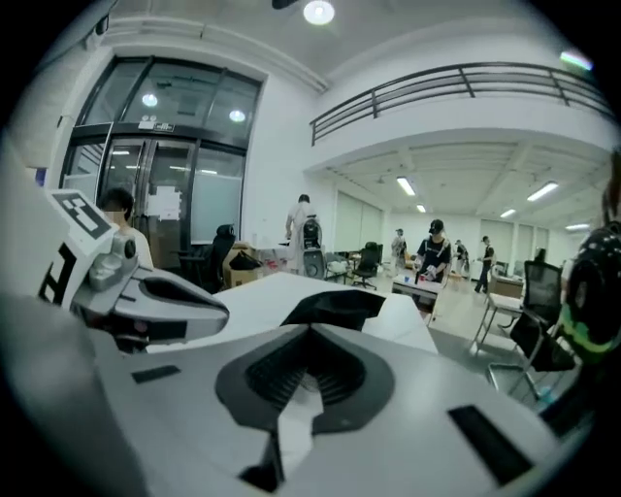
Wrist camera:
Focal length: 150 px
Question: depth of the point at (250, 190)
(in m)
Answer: 2.366

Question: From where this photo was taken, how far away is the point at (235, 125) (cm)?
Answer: 210.0

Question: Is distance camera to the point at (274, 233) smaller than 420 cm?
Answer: yes

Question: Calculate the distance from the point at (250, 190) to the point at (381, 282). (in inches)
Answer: 153.1

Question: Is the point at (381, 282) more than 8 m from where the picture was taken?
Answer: no

